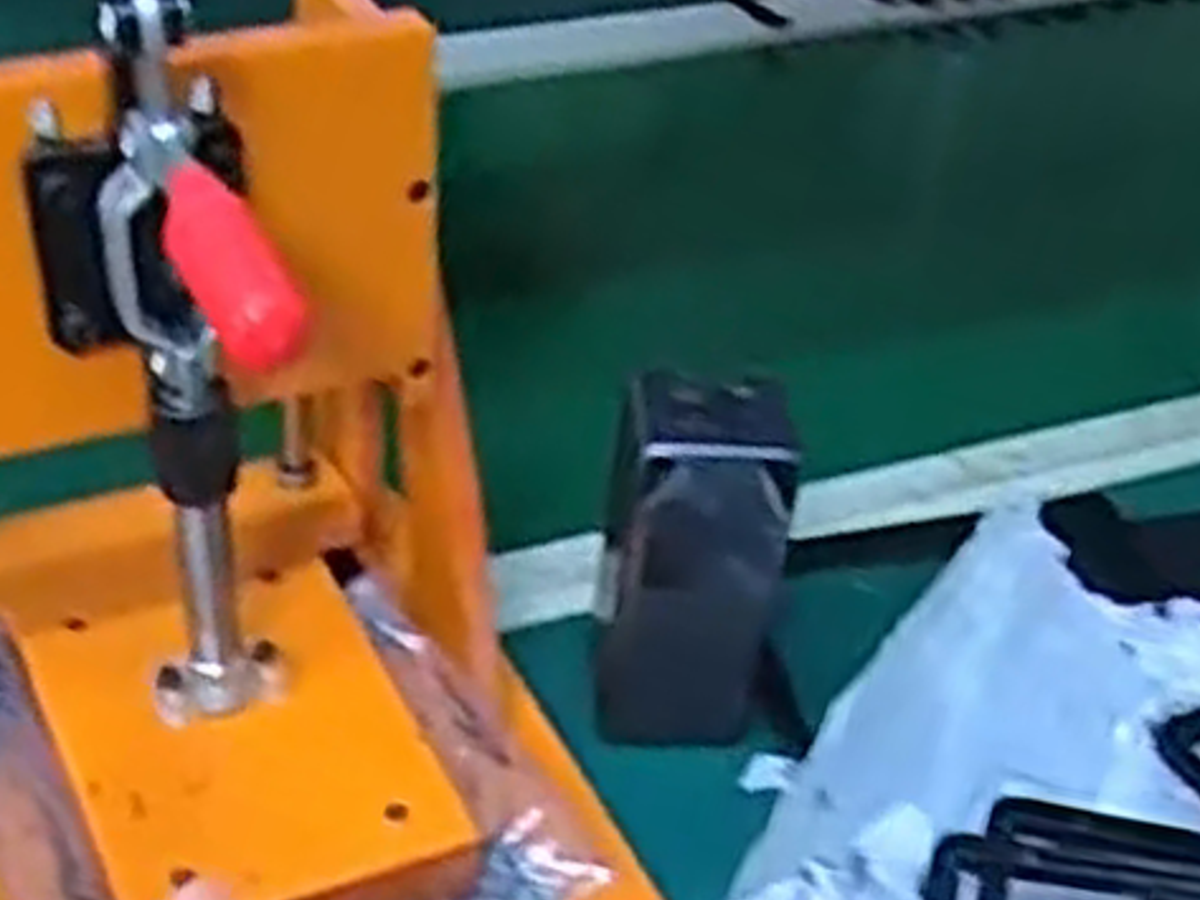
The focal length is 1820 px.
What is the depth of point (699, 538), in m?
0.60
